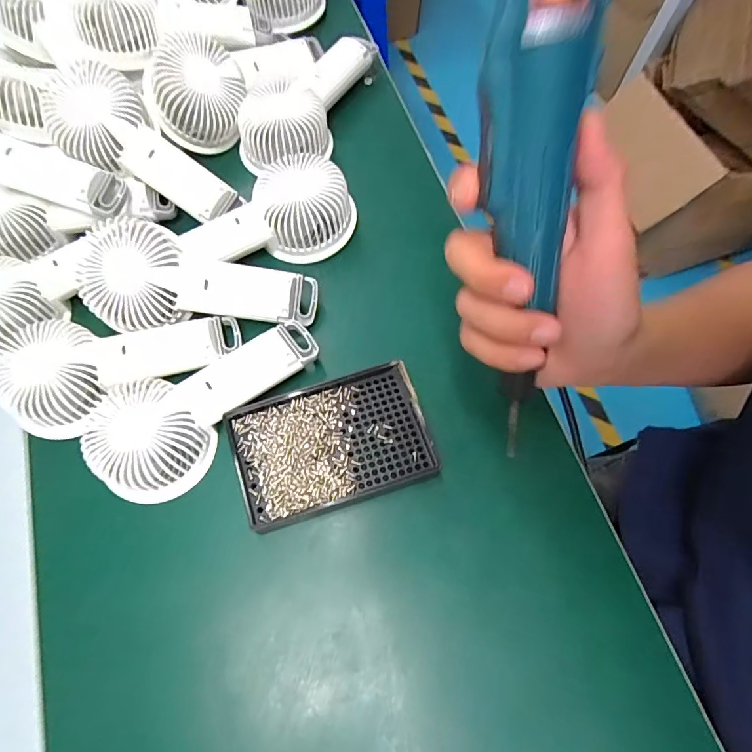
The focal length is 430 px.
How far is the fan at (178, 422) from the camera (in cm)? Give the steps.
Endpoints: (117, 496), (293, 321)
Actual size ≈ 18.3 cm
Size in pixels = √((293 - 117)² + (496 - 321)²) = 248 px
Depth = focal length · actual size / size in pixels = 430 · 18.3 / 248 = 31.7 cm
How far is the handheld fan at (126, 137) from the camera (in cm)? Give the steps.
Endpoints: (58, 70), (204, 222)
Actual size ≈ 18.2 cm
Size in pixels = √((204 - 58)² + (222 - 70)²) = 211 px
Depth = focal length · actual size / size in pixels = 430 · 18.2 / 211 = 37.1 cm
